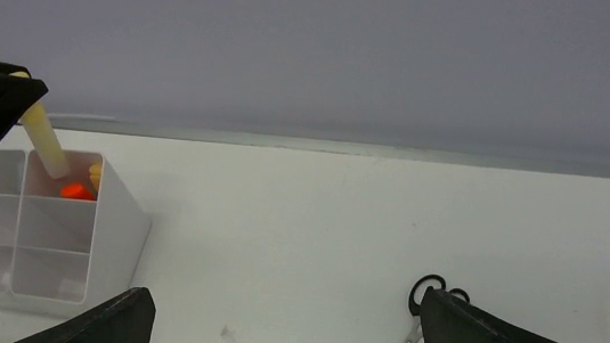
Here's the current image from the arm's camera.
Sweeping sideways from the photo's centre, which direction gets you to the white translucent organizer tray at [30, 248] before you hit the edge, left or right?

left

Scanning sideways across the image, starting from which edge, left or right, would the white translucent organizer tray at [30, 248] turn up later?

right

